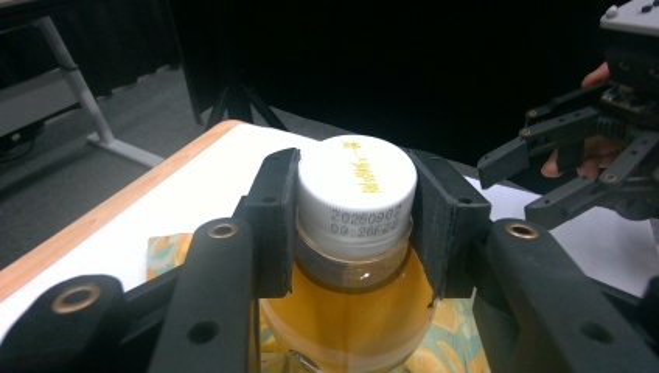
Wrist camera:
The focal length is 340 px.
<question>Would the robot find the white cap seen at 355,170 narrow enough for its fingers, which open to 20 millimeters?
A) No
B) Yes</question>
<answer>A)</answer>
<question>The white cap seen at 355,170 won't move. To reach it, does the bottle go up or down in the image?
A) down
B) up</question>
<answer>B)</answer>
